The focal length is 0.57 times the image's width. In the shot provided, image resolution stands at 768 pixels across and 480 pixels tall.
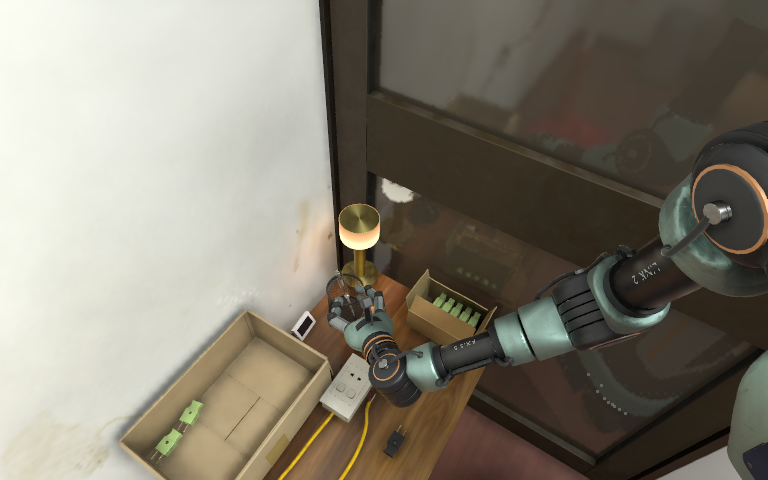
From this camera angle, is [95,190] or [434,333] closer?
[95,190]

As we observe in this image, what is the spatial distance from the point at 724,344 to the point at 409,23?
0.742 meters

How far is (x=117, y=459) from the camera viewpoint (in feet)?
2.567

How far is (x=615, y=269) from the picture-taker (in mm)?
509

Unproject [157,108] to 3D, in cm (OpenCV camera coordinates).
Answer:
(-27.9, -16.2, 55.1)

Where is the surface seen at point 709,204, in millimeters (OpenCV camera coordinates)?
(217, -24, 298)

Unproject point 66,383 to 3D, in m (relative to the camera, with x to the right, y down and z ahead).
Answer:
(-0.436, 0.197, 0.614)

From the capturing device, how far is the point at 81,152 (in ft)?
1.619

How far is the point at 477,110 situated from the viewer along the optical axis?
0.722 metres

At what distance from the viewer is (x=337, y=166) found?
986mm

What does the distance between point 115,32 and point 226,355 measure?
637 millimetres

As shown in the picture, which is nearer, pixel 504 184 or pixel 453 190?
pixel 504 184

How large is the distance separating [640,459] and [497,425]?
0.404 metres

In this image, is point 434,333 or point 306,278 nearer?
point 434,333

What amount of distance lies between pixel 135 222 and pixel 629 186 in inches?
27.66

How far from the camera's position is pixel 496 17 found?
2.008ft

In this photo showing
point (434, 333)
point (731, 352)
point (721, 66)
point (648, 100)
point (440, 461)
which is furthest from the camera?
point (440, 461)

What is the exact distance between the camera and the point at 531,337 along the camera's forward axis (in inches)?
23.91

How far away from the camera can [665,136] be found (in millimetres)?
593

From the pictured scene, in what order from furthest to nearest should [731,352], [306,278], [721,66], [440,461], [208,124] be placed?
[440,461]
[306,278]
[731,352]
[208,124]
[721,66]

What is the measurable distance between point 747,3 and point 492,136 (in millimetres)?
344

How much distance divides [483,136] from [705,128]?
0.297 meters

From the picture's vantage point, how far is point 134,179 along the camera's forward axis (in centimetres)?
56.6
